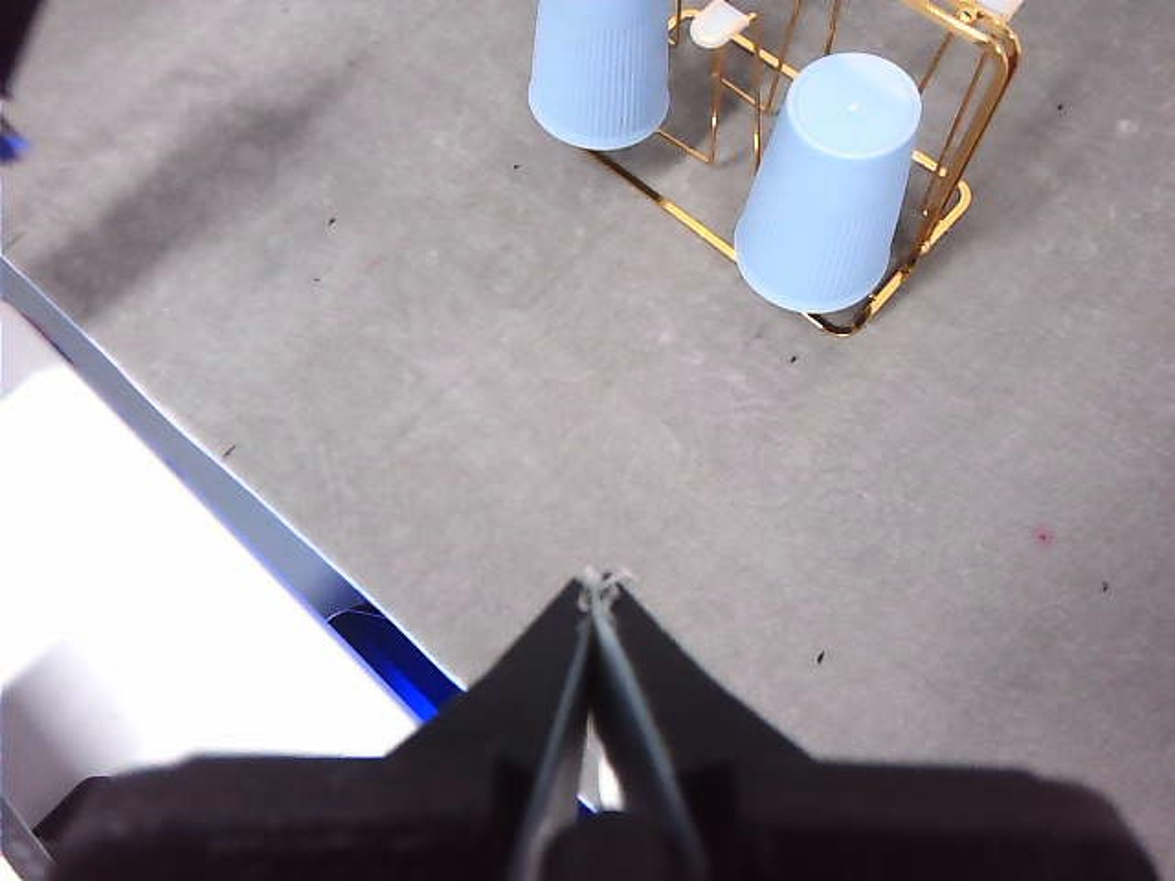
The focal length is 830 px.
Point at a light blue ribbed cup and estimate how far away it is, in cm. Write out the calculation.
Pixel: (814, 234)
Edge pixels: (797, 311), (857, 53)
Size in the image = √((857 − 797)² + (311 − 53)²) = 265 px
Real size ≈ 12.4 cm
Distance = focal length × real size / size in the image = 830 × 12.4 / 265 = 38.8 cm
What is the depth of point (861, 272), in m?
0.41
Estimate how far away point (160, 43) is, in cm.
57.6
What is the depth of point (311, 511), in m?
0.46
